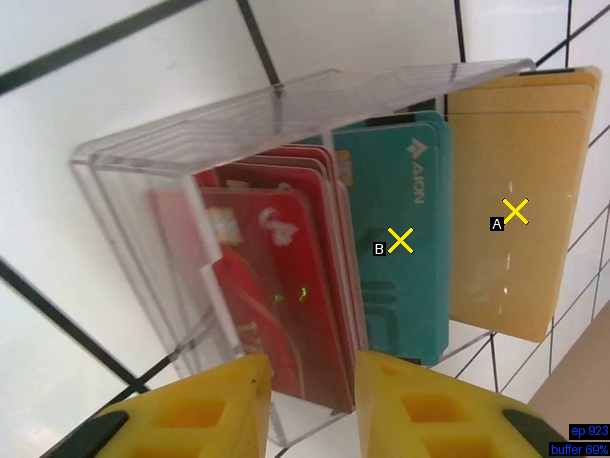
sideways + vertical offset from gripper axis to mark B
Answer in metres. 0.026 to the right, then 0.021 up
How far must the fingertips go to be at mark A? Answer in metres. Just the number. 0.081
